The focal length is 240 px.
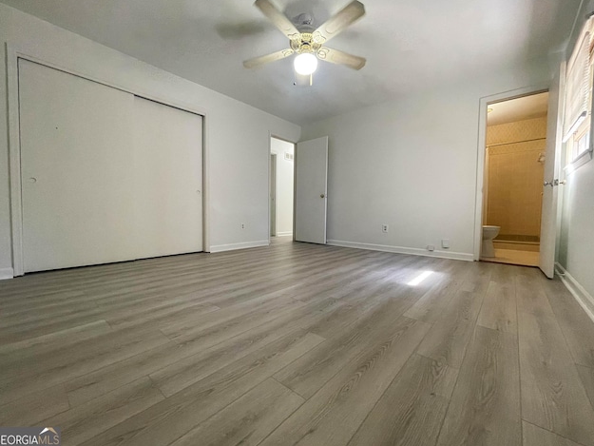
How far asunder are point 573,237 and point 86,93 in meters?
5.05

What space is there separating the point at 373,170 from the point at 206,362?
3.83m

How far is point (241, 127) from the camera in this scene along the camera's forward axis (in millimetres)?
4085

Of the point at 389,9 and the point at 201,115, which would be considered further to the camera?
the point at 201,115

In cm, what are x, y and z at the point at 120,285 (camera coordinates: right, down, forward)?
(-149, 53, 200)

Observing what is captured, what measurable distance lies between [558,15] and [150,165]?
4512mm

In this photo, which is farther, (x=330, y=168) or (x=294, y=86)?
(x=330, y=168)

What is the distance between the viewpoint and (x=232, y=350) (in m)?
1.09

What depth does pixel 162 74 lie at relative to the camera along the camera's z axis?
10.2 ft

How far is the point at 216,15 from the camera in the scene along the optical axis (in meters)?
2.17

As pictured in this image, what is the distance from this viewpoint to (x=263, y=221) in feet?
14.8

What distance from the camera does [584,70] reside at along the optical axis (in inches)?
72.1

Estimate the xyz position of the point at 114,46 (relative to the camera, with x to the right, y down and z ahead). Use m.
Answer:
(-2.05, -1.99, 2.64)

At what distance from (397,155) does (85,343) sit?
411 centimetres

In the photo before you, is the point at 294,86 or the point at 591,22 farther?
the point at 294,86

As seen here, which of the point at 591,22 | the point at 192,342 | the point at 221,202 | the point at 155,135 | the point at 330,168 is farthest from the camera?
the point at 330,168

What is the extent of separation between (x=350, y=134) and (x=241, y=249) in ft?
9.32

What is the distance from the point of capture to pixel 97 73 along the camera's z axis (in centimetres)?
261

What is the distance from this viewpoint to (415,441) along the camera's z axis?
661 millimetres

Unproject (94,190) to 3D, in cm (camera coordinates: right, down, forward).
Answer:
(-229, -37, 267)

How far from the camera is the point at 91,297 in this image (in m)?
1.73

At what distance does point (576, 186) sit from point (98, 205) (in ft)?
15.7

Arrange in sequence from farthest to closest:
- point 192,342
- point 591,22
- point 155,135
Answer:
point 155,135 → point 591,22 → point 192,342
